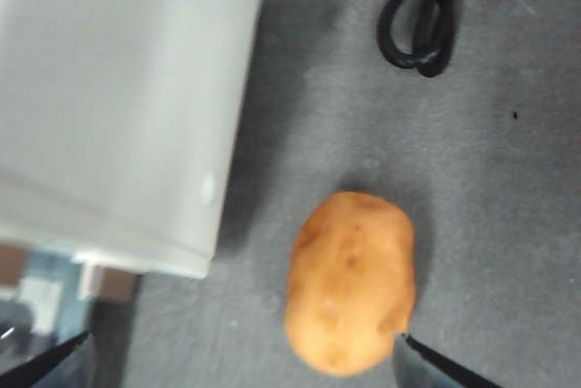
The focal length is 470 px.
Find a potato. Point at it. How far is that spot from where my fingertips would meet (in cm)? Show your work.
Where the fingertips would meet: at (250, 344), depth: about 13.4 cm
Potato: at (351, 283), depth: about 22.6 cm
Ahead = object depth - fingertip depth = 22.6 - 13.4 = 9.2 cm
Right of the fingertips: about 4.8 cm
Down from the fingertips: about -1.1 cm
Total distance = sqrt(ahead^2 + right^2 + down^2) = sqrt(9.2^2 + 4.8^2 + (-1.1)^2) = 10.4 cm
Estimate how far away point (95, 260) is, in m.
0.210
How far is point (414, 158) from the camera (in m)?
0.280
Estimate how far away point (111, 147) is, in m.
0.165
